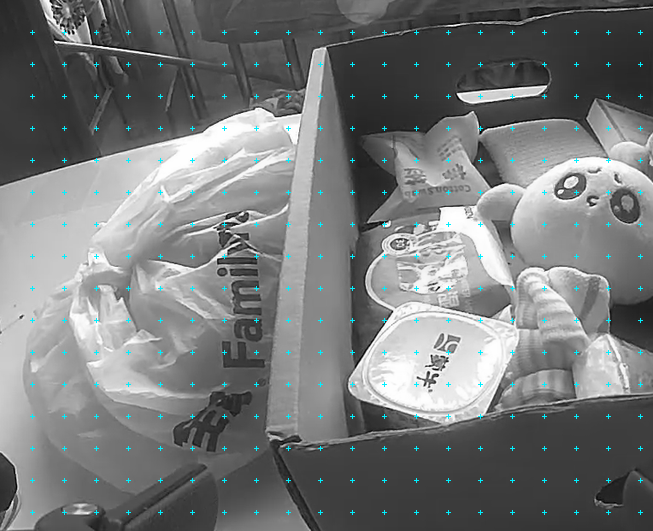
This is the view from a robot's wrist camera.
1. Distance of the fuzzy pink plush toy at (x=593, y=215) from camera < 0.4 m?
yes
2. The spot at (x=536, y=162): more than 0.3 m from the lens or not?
yes
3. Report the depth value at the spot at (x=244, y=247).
0.376 m
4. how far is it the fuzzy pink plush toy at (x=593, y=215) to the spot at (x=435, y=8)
1.219 m
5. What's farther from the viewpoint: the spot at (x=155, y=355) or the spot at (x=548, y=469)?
the spot at (x=155, y=355)
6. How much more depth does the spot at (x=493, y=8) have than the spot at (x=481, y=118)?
0.864 m
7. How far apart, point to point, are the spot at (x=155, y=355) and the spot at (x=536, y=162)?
0.301 m
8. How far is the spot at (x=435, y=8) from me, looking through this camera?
1.392 m
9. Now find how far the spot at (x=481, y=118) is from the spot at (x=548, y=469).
0.348 m
